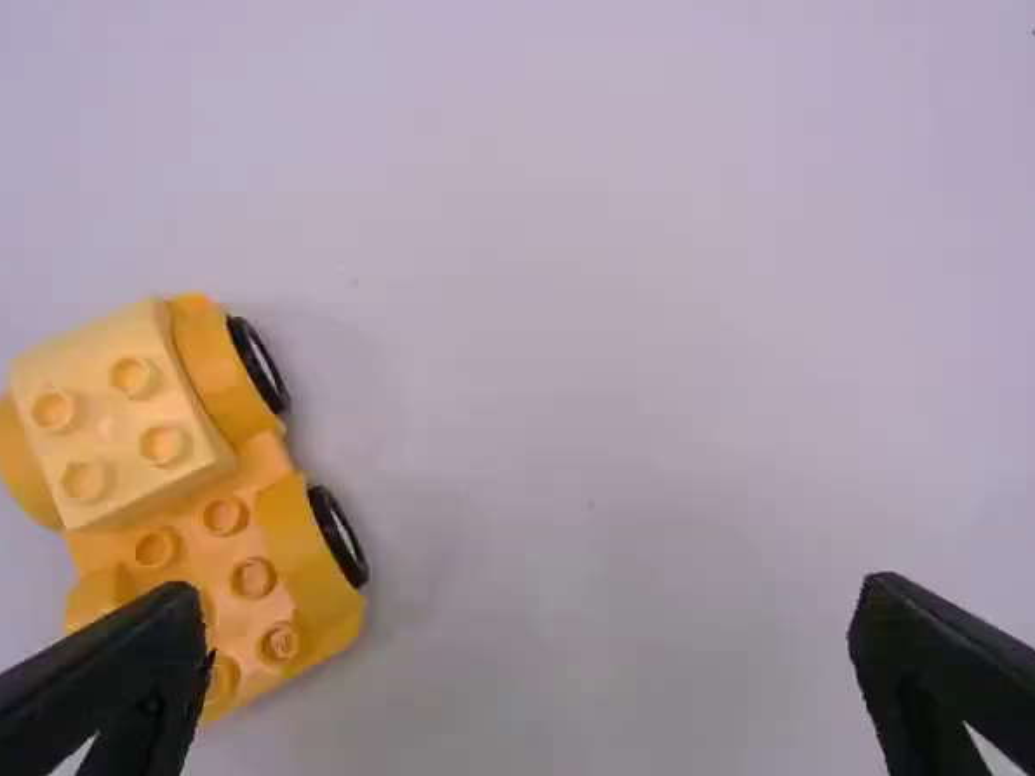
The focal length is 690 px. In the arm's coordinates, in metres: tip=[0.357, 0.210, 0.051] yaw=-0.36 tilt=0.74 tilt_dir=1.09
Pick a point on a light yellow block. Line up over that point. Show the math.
Light yellow block: at (120, 435)
Going straight down, the gripper lands at: (495, 591)
Gap right in the image ≈ -0.081 m
Gap up in the image ≈ 0.034 m
Image right, in the arm's axes = (cos(yaw), sin(yaw)) = (cos(-0.36), sin(-0.36)) = (0.936, -0.352)
Image up, in the arm's axes = (-sin(yaw), cos(yaw)) = (0.352, 0.936)
Move = gap right × image right + gap up × image up = -0.081 × (0.936, -0.352) + 0.034 × (0.352, 0.936) = (-0.064, 0.060) m
New position = tip + move = (0.357, 0.210) + (-0.064, 0.060) = (0.293, 0.270) m
Distance to move = √((-0.064)² + 0.060²) = 0.088 m
Lined up already (within 0.02 m)? 0.088 ≥ 0.02, so no
